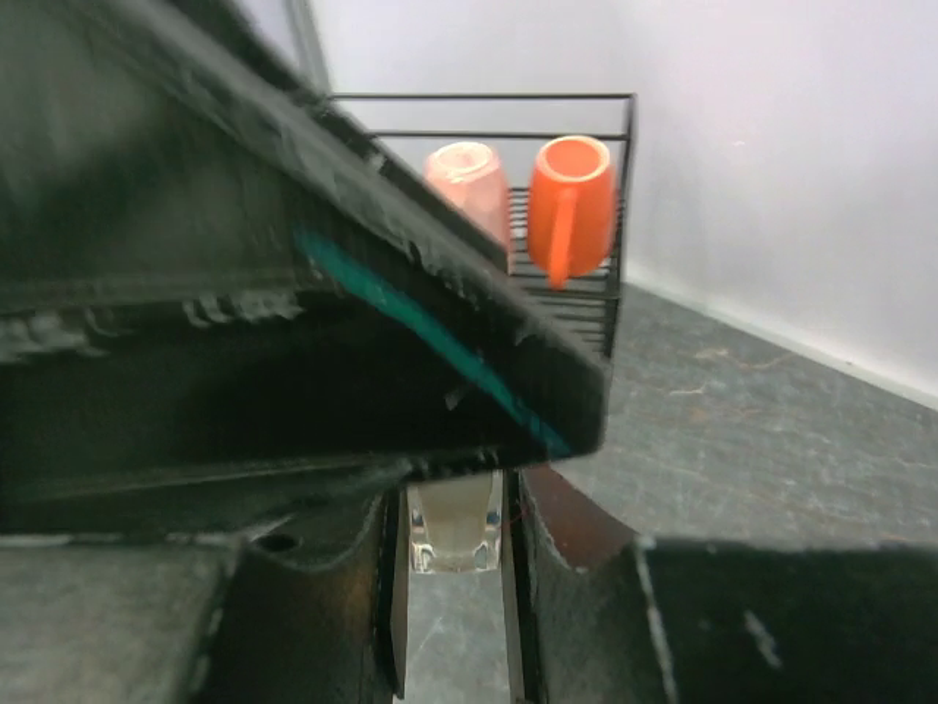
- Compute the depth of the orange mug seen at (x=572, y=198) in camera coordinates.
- Approx. 458 mm
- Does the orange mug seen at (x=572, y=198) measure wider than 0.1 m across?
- No
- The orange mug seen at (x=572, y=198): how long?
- Approx. 118 mm
